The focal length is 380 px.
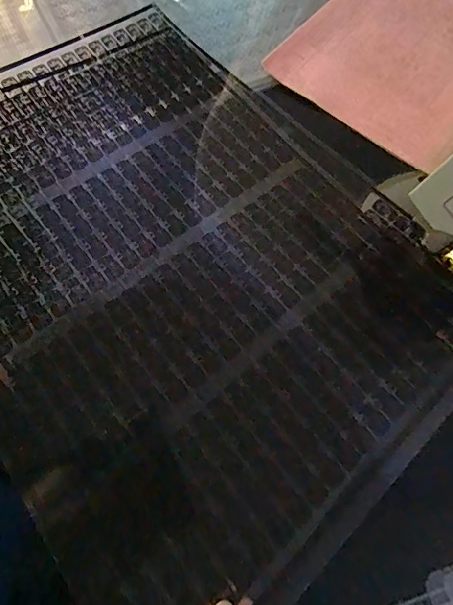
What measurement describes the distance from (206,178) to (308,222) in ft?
0.329

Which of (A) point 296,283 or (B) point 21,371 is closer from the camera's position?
(B) point 21,371

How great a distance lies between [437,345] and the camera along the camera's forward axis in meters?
0.338

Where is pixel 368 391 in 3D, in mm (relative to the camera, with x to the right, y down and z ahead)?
(98, 59, 311)

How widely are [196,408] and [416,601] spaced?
16.8 centimetres

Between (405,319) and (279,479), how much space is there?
0.529 feet

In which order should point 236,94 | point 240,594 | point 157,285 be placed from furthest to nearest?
point 236,94, point 157,285, point 240,594

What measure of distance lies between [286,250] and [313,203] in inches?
2.32

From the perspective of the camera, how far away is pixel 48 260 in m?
0.290

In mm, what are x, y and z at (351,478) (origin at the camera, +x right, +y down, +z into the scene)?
(77, 110, 289)

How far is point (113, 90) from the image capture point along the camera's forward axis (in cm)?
34.5

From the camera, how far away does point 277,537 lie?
0.270m

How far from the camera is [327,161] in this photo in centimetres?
37.5

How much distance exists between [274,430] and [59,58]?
0.381 metres

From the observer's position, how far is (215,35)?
0.397m

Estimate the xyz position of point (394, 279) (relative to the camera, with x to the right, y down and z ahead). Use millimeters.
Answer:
(136, -25, 348)

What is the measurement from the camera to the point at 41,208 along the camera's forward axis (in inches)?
11.77

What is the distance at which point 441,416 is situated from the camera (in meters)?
0.316

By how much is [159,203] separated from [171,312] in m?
0.100

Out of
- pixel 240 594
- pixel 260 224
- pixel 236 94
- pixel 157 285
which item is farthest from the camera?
pixel 236 94

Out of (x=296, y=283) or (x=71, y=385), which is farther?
(x=296, y=283)

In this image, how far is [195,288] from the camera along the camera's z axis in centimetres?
31.1

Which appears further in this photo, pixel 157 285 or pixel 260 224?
pixel 260 224
